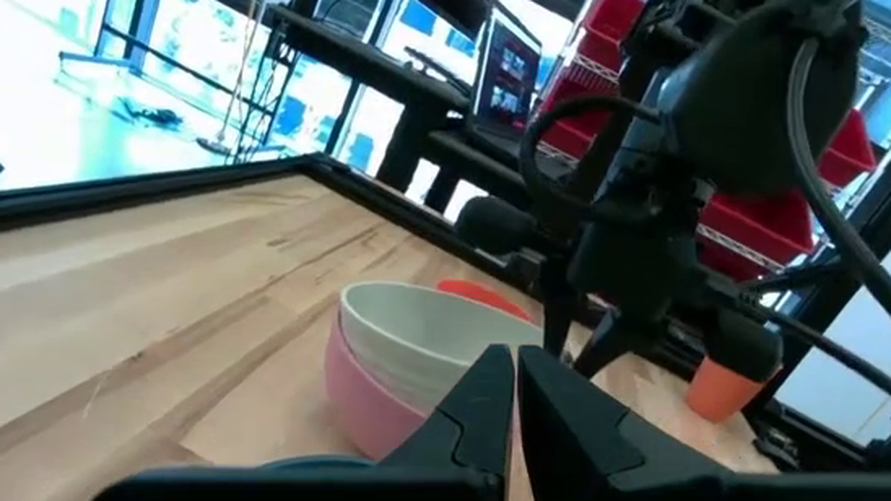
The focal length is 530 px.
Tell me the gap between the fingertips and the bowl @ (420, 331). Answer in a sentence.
The fingertips are 26.9 cm from the bowl @ (420, 331).
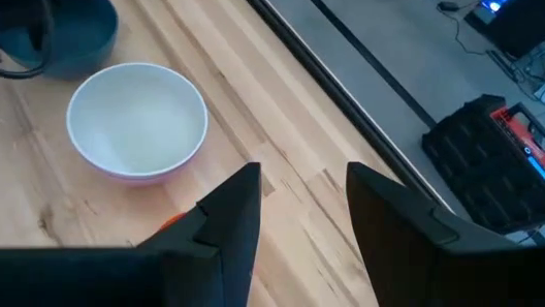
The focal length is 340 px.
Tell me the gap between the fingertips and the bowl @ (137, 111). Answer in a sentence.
The fingertips are 37.8 cm from the bowl @ (137, 111).
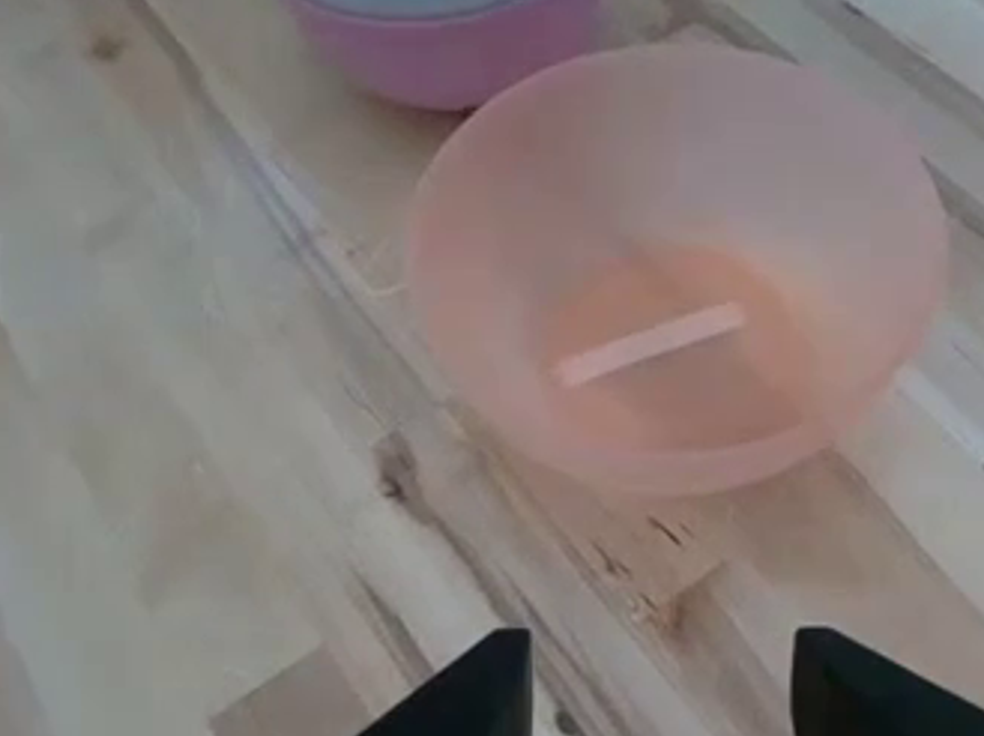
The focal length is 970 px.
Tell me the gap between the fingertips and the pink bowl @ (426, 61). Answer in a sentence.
The fingertips are 33.5 cm from the pink bowl @ (426, 61).
